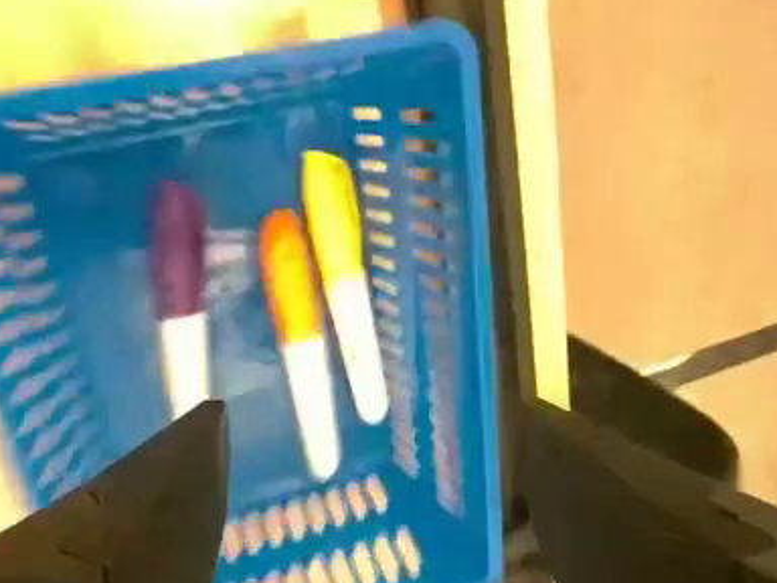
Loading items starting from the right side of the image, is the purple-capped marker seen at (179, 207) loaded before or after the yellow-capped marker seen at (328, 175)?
after
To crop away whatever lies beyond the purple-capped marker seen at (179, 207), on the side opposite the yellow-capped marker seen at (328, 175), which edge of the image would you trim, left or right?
left
